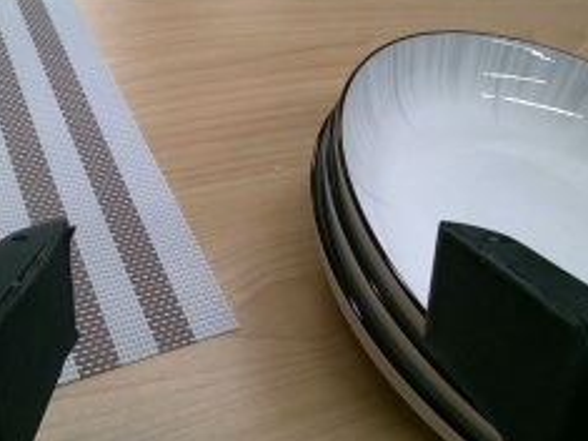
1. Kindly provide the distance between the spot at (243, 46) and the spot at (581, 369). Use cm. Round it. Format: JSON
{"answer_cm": 22}
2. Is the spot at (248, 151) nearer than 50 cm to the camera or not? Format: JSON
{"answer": true}
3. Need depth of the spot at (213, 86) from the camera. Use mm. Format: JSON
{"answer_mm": 231}
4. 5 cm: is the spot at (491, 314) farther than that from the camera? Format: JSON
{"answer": true}
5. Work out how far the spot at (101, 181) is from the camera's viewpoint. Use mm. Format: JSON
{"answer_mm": 178}
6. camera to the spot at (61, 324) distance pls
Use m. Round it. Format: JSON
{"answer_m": 0.09}
